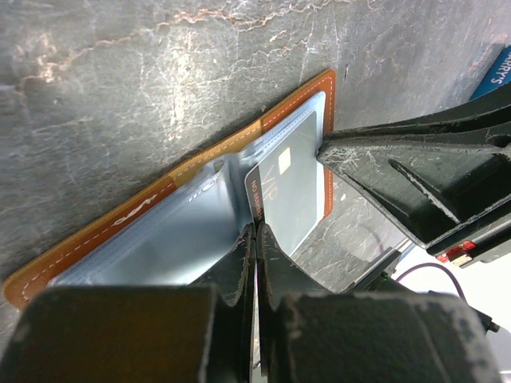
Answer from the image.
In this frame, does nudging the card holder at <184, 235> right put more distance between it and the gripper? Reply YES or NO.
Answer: NO
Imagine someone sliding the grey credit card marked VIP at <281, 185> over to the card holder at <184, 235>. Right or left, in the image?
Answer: left
